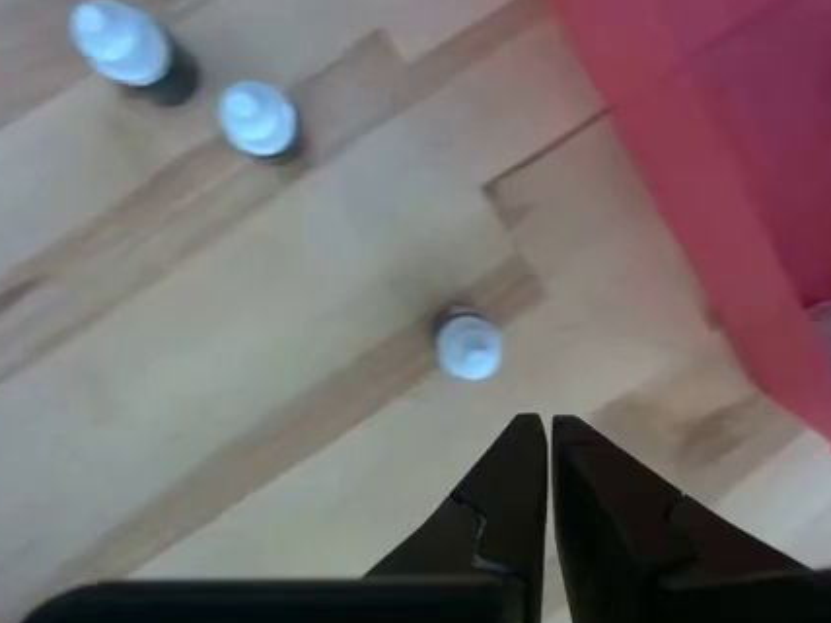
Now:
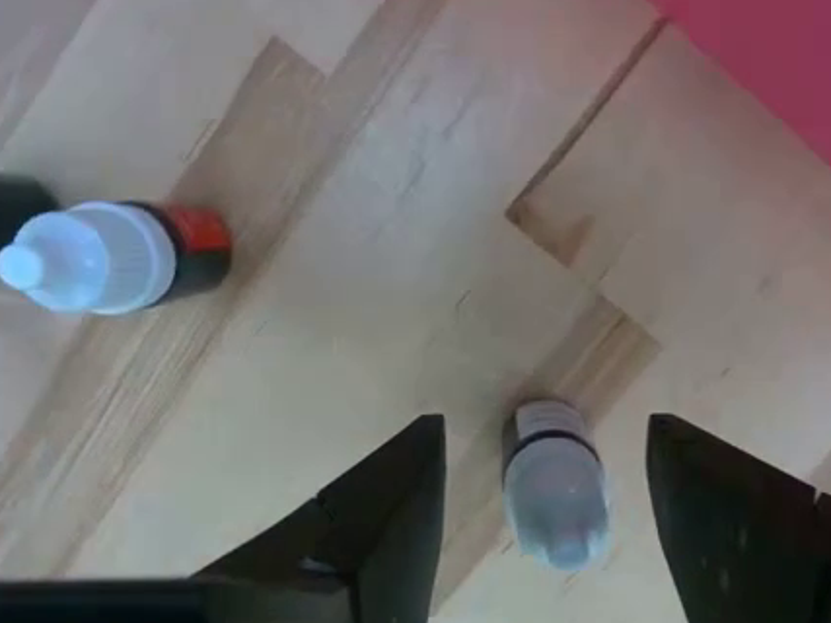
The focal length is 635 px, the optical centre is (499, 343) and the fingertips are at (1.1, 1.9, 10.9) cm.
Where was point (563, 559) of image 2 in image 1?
[467, 373]
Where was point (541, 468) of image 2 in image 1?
[464, 330]
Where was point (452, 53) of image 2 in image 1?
[482, 83]
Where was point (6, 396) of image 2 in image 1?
[102, 186]
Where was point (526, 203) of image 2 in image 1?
[495, 185]
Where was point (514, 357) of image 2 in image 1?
[458, 274]
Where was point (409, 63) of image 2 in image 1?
[455, 79]
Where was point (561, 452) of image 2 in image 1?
[478, 324]
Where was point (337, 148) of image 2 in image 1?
[394, 110]
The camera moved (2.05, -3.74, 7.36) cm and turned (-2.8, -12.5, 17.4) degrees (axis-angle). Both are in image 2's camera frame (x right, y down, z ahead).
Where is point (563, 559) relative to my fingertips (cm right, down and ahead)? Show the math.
Same point in image 1: (467, 373)
Lens distortion: small
With the camera's turn undone = (467, 373) rotated by (2.8, 12.5, -17.4) degrees = (610, 330)
Disparity in y = 330 - 559 = -229 px
Pixels from centre = 330 - 343 = -13 px
Depth = (focal length * move down - pixels from centre * move ahead) / disparity = (635 * (-3.74) - (-13) * 7.36) / (-229) = (-2374.9 - (-95.68)) / (-229) = -2279.22 / (-229) = 10.0 cm
Right of the camera = (x - centre x) * depth / focal length = (563 - 499) * 10.0 / 635 = 1.0 cm
Down from the camera = (y - centre y) * depth / focal length = (559 - 343) * 10.0 / 635 = 3.4 cm
From the fingertips = (right, down, depth) - fingertips = (1.0, 3.4, 10.0) - (1.1, 1.9, 10.9) = (-0.1, 1.5, -0.9) cm
Is that point where the fingertips would close? maybe
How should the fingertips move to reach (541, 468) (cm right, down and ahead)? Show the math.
Same point in image 1: (464, 330)
Lens distortion: small
With the camera's turn undone = (464, 330) rotated by (2.8, 12.5, -17.4) degrees = (594, 289)
Disparity in y = 289 - 468 = -179 px
Pixels from centre = 289 - 343 = -54 px
Depth = (focal length * move down - pixels from centre * move ahead) / disparity = (635 * (-3.74) - (-54) * 7.36) / (-179) = (-2374.9 - (-397.44)) / (-179) = -1977.46 / (-179) = 11.0 cm
Right of the camera = (x - centre x) * depth / focal length = (541 - 499) * 11.0 / 635 = 0.7 cm
Down from the camera = (y - centre y) * depth / focal length = (468 - 343) * 11.0 / 635 = 2.2 cm
From the fingertips = (right, down, depth) - fingertips = (0.7, 2.2, 11.0) - (1.1, 1.9, 10.9) = (-0.4, 0.3, 0.1) cm
Is that point where the fingertips would close? yes
